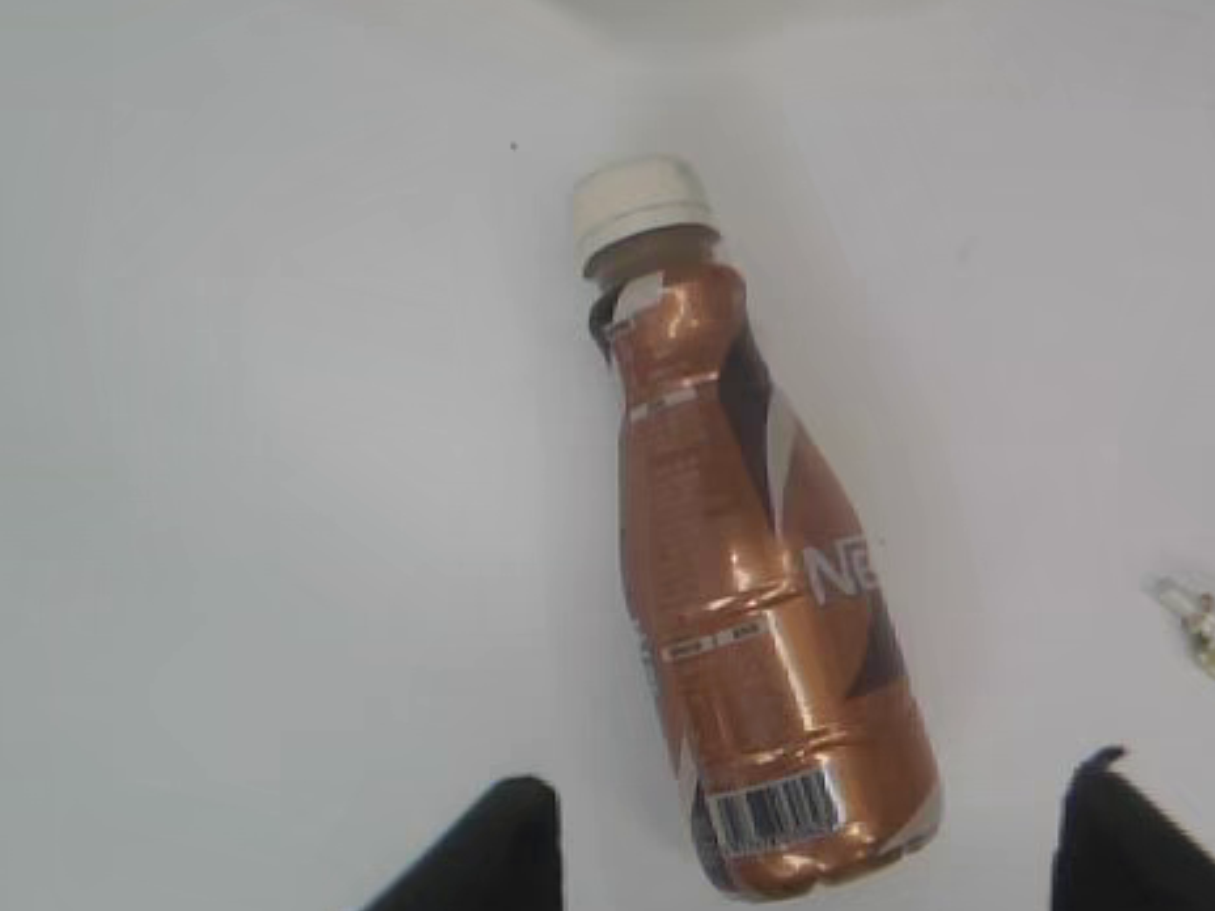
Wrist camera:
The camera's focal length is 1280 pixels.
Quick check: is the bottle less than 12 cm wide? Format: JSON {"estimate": true}
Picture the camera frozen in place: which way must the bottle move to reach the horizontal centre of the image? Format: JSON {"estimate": "left"}
